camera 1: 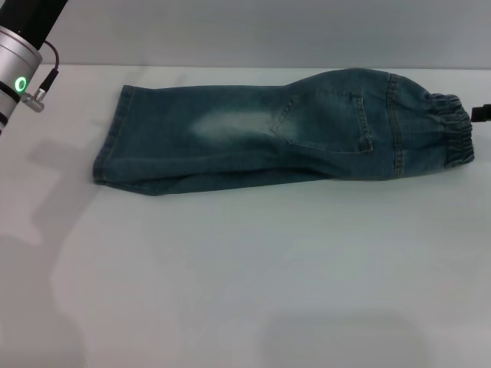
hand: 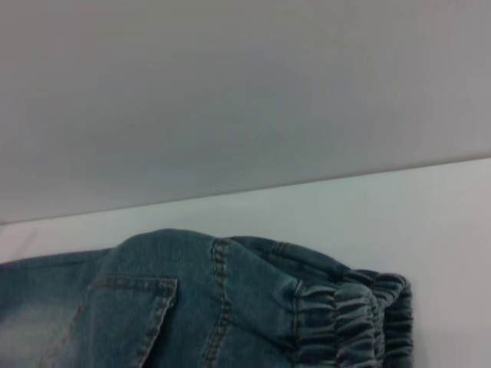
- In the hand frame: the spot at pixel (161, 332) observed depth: 0.322 m
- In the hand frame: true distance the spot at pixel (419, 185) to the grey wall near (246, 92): 0.147 m
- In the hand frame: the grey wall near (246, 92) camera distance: 0.330 m
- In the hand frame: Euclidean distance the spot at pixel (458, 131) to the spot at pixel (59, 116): 0.307 m
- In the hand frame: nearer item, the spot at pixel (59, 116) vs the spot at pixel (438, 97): The spot at pixel (438, 97)
